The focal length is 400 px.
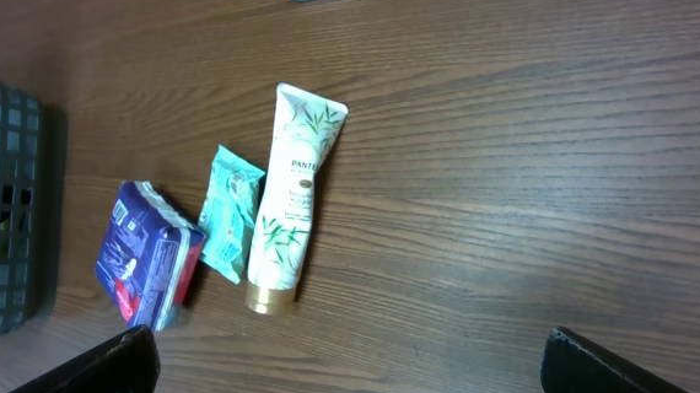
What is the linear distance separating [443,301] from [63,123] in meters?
0.644

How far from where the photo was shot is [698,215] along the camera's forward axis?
0.273 meters

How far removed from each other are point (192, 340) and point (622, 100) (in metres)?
0.491

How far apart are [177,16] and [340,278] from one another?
41.6cm

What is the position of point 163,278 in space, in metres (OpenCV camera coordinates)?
(-0.195, 0.086, 0.413)

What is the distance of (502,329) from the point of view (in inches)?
12.59

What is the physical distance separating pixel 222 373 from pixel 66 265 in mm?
332

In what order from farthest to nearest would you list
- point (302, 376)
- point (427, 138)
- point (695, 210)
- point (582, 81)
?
point (302, 376), point (427, 138), point (582, 81), point (695, 210)

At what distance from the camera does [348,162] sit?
0.396 meters

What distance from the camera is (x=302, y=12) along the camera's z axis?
43.9 cm

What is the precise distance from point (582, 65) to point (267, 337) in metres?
0.385

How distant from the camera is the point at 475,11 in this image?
0.355 m

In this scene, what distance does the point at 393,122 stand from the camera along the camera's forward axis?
14.93 inches

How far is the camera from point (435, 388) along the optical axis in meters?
0.338

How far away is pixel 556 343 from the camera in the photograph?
88 mm

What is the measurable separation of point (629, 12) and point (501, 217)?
0.182 metres

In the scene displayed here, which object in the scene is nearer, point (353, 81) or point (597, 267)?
point (597, 267)

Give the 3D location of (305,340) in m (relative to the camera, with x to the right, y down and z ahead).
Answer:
(-0.045, 0.146, 0.399)

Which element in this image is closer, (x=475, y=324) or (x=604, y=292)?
(x=604, y=292)

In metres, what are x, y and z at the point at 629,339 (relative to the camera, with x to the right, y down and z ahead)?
(0.200, 0.103, 0.282)

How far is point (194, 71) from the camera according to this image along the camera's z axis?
0.506 meters

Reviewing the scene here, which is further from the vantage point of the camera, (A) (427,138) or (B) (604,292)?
(A) (427,138)

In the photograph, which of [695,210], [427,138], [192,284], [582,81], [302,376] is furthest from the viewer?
[192,284]
